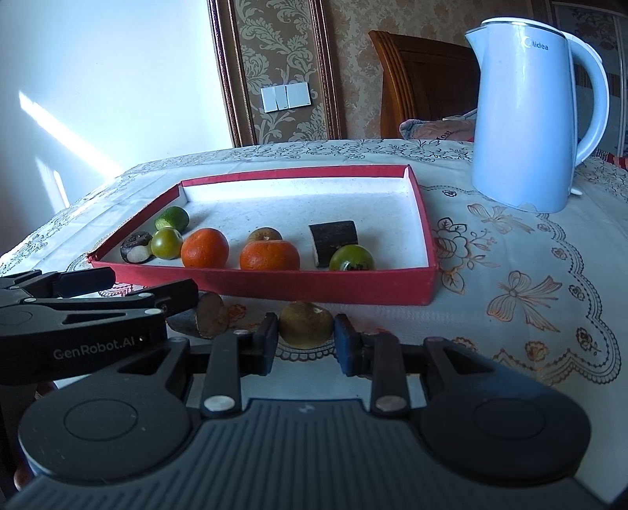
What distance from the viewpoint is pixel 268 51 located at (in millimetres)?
834

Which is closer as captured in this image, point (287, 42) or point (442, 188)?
point (442, 188)

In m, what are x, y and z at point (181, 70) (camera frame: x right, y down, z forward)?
(-0.416, -0.600, 0.785)

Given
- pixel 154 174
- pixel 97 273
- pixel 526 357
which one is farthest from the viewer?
pixel 154 174

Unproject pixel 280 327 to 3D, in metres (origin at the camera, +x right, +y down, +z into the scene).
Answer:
(-0.012, 0.038, 0.138)

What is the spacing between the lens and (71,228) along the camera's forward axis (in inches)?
17.24

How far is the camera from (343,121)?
1.10m

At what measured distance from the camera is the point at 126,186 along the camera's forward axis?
597 mm

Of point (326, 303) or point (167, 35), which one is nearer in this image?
point (326, 303)

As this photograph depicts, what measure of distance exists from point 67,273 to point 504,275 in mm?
334

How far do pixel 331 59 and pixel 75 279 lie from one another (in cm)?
110.3

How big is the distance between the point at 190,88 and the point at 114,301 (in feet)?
3.15

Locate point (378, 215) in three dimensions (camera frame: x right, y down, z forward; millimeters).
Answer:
(76, -34, 295)

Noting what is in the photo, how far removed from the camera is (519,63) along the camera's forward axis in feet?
0.68

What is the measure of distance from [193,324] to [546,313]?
239mm

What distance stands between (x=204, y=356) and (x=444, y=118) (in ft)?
4.62

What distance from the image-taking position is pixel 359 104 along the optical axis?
1.11m

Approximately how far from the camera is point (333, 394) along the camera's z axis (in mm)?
145

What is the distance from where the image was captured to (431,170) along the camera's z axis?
398mm

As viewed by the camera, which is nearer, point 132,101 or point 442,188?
point 442,188

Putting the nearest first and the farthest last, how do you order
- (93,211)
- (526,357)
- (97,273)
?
(526,357) → (97,273) → (93,211)

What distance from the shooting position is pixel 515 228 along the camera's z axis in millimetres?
243

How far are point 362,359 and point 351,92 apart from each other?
120.7cm
